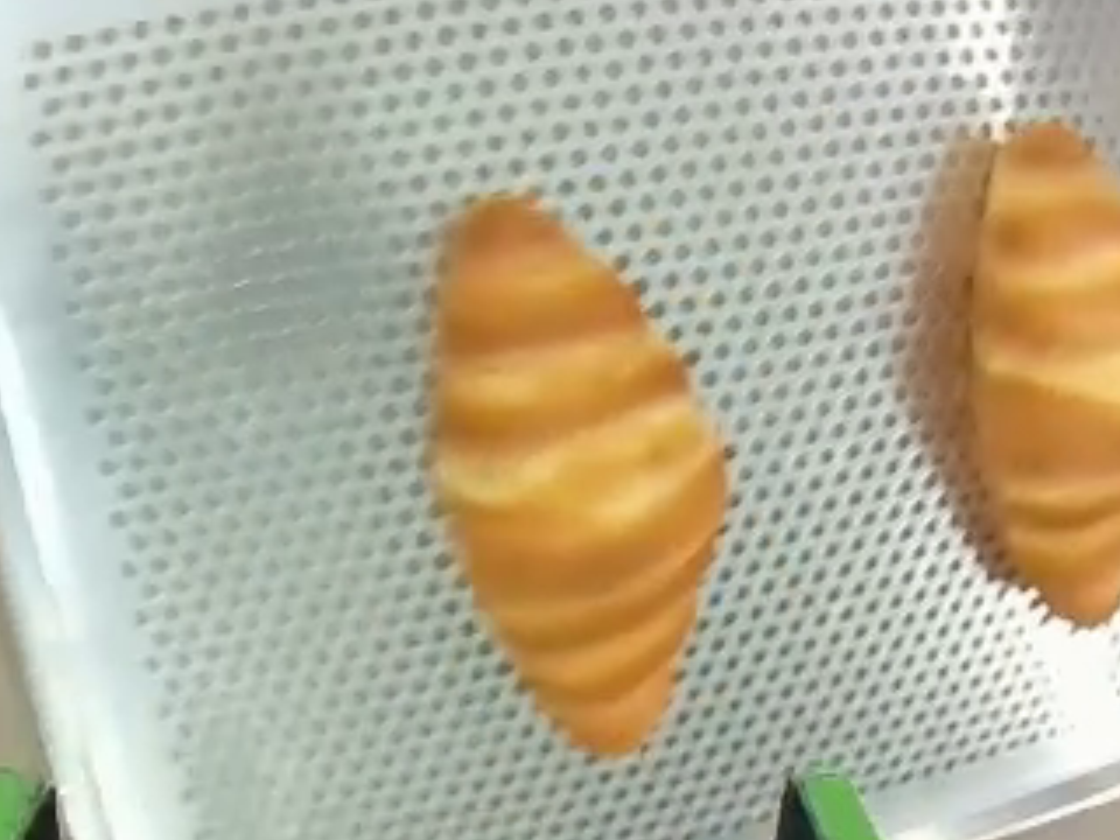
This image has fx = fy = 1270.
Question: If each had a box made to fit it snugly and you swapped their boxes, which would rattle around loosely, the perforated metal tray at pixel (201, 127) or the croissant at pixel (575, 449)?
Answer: the croissant

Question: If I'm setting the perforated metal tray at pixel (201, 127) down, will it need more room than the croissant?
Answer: yes

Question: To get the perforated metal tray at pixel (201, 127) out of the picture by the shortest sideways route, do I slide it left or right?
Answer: left

